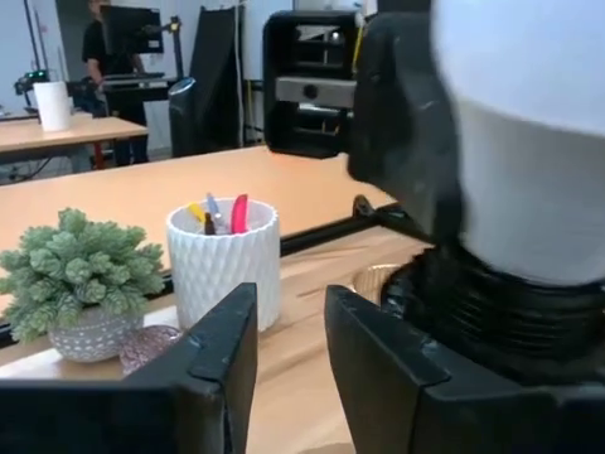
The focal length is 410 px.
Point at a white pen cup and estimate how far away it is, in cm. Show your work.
Location: (218, 260)
Edge pixels: (171, 267), (278, 265)
Size in the image = sqrt((278 - 171)^2 + (267 - 265)^2) = 107 px
Real size ≈ 11.2 cm
Distance = focal length * real size / size in the image = 410 * 11.2 / 107 = 42.9 cm
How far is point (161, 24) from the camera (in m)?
2.988
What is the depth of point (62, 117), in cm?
223.4
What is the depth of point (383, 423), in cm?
6.7
